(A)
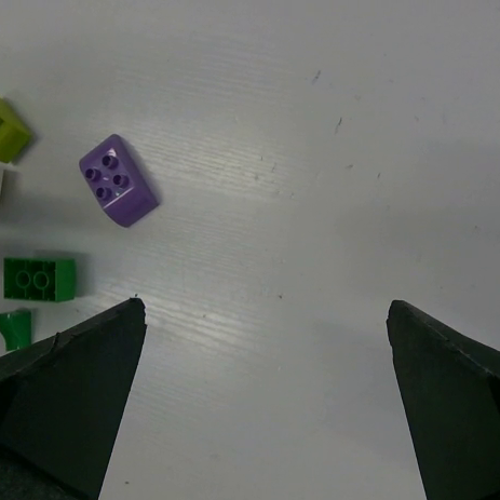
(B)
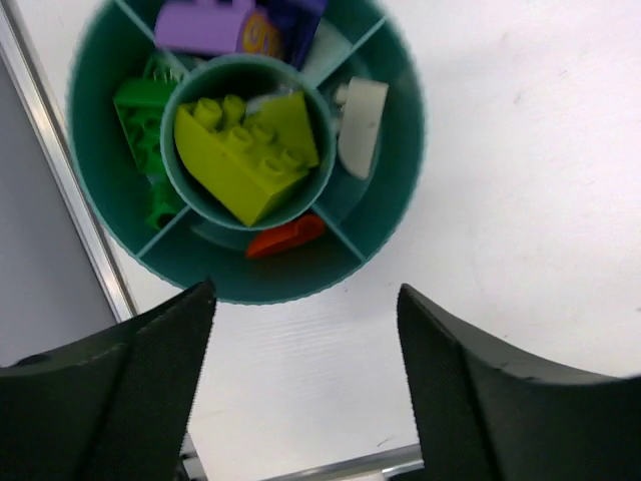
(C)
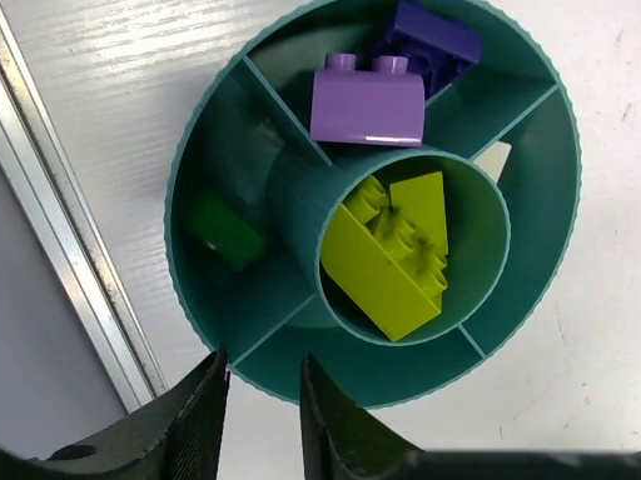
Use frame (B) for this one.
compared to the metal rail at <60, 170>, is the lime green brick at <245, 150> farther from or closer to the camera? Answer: Closer
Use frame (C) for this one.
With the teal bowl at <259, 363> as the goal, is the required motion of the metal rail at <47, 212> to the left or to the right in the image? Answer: Right
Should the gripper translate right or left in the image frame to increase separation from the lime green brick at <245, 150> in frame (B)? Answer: Right
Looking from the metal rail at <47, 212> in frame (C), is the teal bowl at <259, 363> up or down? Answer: Down
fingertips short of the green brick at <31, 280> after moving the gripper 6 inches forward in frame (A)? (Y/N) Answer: N
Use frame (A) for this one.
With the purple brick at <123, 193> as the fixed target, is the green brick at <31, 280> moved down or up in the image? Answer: Up
